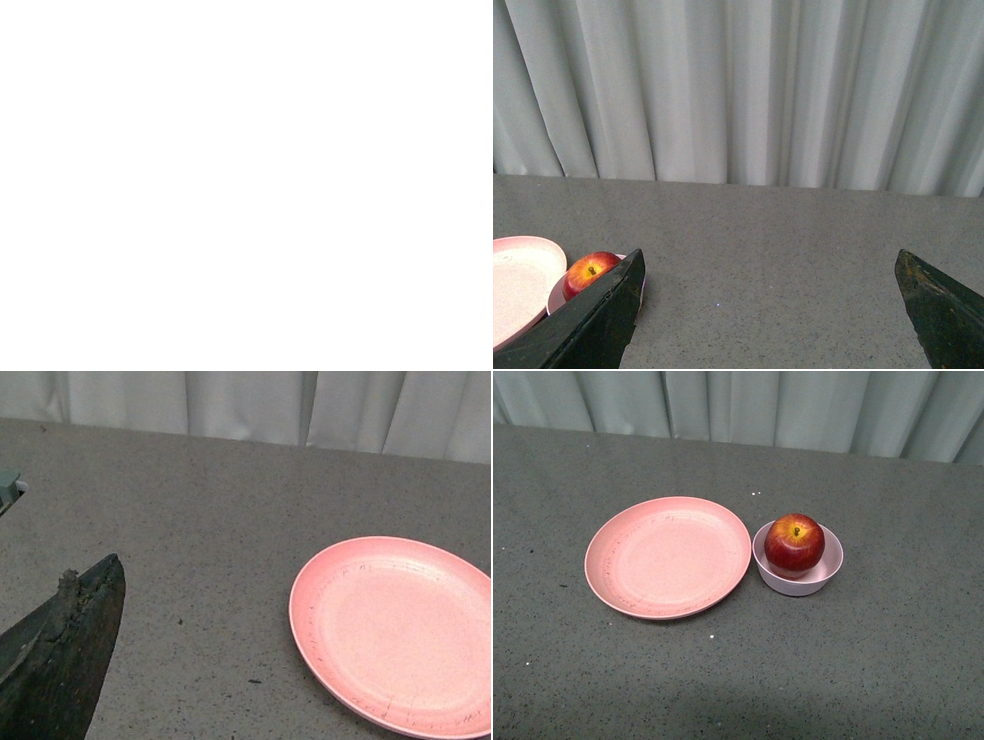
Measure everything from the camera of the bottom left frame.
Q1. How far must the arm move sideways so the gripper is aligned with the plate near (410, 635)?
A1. 12.7 cm right

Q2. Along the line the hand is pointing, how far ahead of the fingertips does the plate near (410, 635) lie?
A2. Around 22.4 cm

